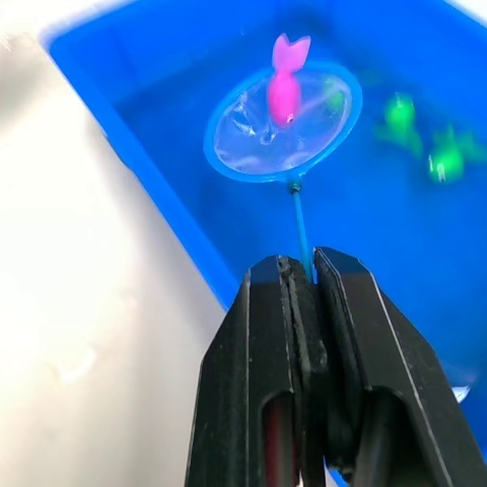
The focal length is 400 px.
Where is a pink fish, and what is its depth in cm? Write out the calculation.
Position in the image: (285, 91)
Opposite edges: (271, 78), (298, 82)
Size in the image = √((298 − 271)² + (82 − 78)²) = 27 px
Real size ≈ 1.3 cm
Distance from the camera = focal length × real size / size in the image = 400 × 1.3 / 27 = 19.3 cm
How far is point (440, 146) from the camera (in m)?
0.229
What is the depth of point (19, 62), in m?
0.337
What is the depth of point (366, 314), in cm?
6.4
